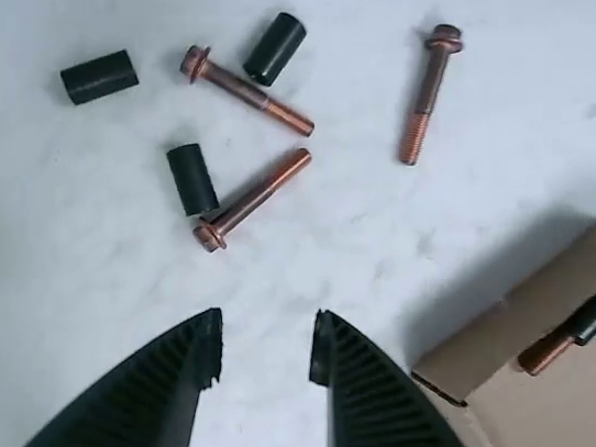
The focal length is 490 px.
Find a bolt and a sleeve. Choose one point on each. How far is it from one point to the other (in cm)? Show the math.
Bolt: at (253, 198), depth ≈ 24.8 cm
Sleeve: at (191, 178), depth ≈ 24.0 cm
Offset in the image plane ≈ 3.1 cm
Depth offset = 24.8 - 24.0 = 0.8 cm
Straight-line distance = √(offset in the image plane² + depth offset²) = √(3.1² + 0.8²) = 3.2 cm
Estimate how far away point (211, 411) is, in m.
0.261
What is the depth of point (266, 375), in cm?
26.4
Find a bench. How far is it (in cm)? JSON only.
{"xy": [25, 255], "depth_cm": 24.6}
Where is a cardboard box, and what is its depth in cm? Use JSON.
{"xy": [492, 348], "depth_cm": 24.2}
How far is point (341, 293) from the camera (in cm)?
26.7
